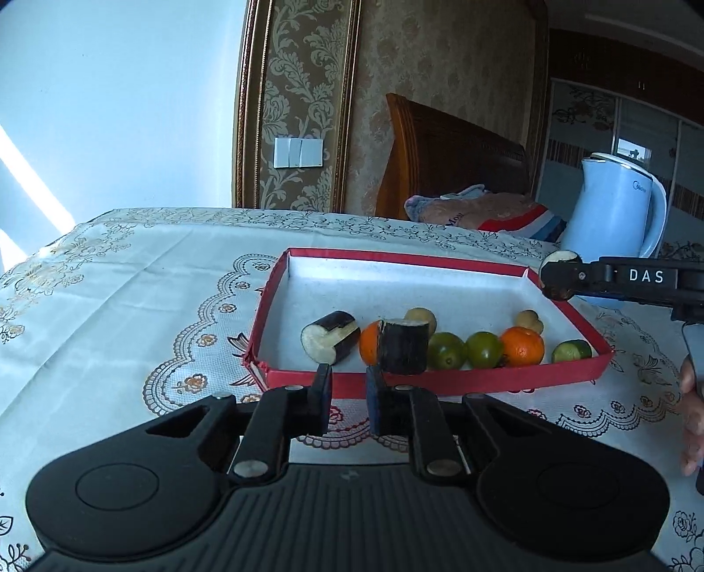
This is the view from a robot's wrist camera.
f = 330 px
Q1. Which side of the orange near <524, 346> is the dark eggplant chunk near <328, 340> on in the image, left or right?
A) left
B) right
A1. A

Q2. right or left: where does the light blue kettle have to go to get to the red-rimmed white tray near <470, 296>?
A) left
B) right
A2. A

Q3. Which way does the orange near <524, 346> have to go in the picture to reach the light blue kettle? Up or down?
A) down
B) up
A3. B

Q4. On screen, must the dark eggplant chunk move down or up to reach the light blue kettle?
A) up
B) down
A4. A

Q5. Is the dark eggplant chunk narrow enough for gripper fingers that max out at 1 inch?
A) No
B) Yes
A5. A

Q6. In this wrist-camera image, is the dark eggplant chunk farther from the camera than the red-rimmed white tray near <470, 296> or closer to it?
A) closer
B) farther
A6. A

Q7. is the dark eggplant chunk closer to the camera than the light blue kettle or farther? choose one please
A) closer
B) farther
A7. A

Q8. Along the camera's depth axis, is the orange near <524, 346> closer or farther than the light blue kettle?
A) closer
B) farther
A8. A

